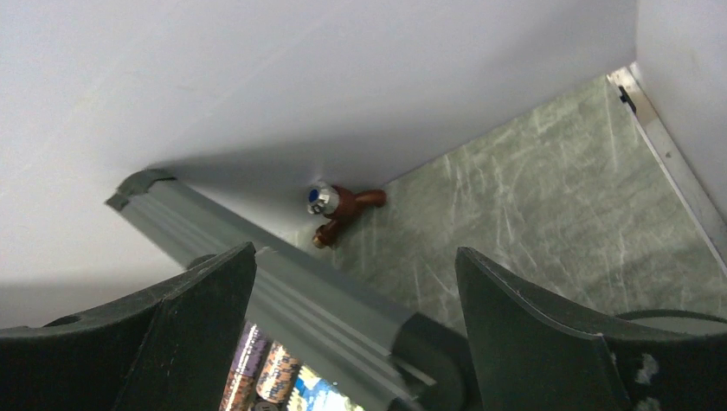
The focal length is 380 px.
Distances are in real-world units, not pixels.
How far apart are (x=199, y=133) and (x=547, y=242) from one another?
12.27 inches

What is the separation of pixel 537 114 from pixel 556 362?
1.134 feet

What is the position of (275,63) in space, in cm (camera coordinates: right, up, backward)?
(-5.7, 9.1, -24.2)

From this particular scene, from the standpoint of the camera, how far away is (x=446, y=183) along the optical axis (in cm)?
40.5

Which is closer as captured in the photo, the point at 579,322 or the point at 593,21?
the point at 579,322

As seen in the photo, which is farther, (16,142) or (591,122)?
(591,122)

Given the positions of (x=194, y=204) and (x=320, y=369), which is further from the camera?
(x=194, y=204)

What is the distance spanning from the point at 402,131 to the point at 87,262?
41.3cm

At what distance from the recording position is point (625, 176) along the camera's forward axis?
1.034 ft

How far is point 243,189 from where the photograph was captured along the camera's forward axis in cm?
39.0

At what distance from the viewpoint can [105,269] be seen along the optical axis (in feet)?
1.633

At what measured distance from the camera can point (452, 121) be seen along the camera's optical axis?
0.357 m

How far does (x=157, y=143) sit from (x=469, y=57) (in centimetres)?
24.6

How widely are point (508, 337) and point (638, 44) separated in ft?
1.083

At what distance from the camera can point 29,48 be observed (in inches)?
7.58

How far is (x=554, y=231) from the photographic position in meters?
0.338

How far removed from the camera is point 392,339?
6.33 inches

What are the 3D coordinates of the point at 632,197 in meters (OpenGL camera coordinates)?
(0.226, 0.007, -0.310)

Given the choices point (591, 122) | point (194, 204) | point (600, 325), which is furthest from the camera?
point (591, 122)

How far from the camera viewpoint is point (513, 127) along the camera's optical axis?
37.3cm

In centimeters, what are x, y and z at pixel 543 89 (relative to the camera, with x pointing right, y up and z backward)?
(16.5, 10.6, -34.0)

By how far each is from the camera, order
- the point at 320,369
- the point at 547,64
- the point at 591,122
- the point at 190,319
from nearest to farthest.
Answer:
the point at 190,319 < the point at 320,369 < the point at 547,64 < the point at 591,122

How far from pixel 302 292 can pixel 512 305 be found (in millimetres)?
124
